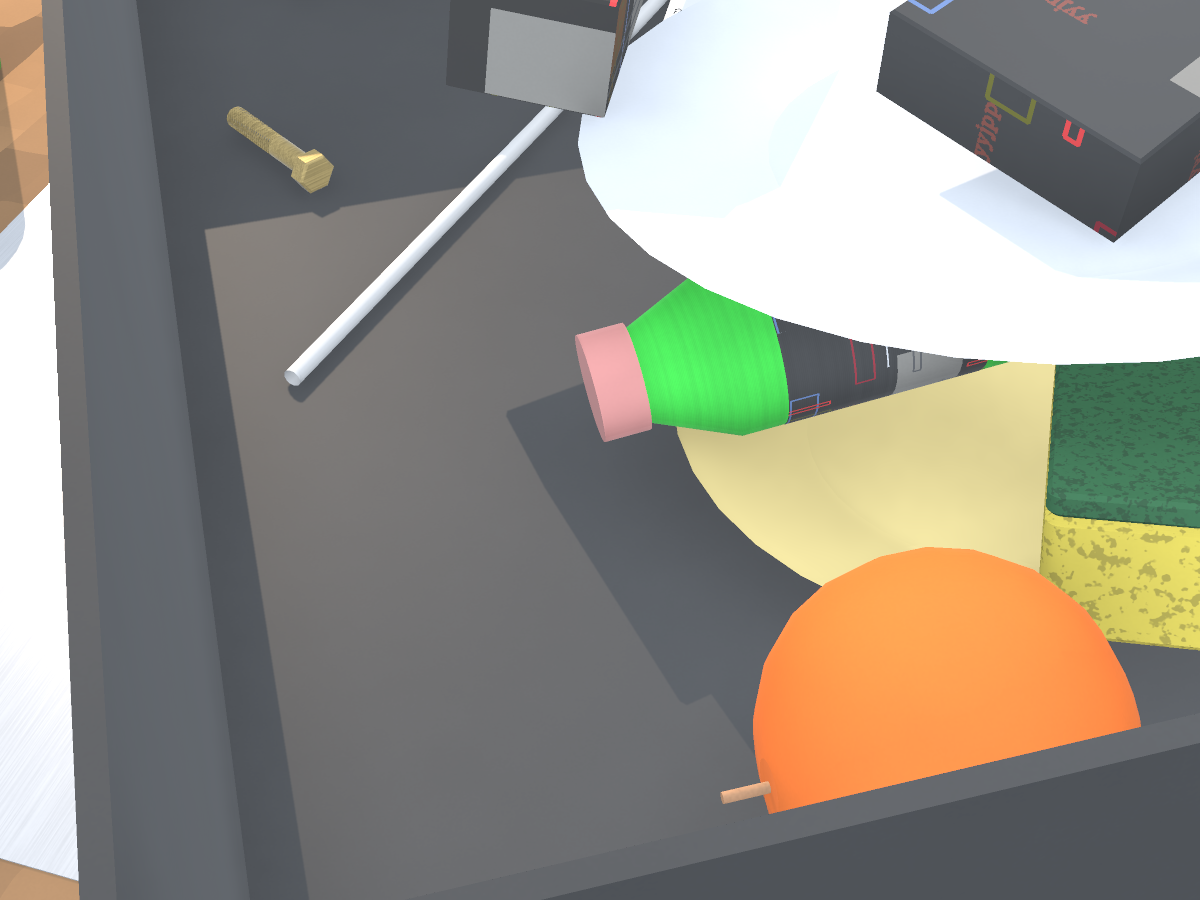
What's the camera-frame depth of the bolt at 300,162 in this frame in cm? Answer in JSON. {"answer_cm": 58.4}
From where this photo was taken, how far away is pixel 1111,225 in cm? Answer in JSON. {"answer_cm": 42.6}
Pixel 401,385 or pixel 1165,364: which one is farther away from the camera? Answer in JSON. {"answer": "pixel 401,385"}
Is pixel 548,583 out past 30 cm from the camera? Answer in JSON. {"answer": true}
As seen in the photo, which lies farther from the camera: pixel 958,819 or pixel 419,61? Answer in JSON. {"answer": "pixel 419,61"}
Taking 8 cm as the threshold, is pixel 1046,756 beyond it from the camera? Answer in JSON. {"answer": true}
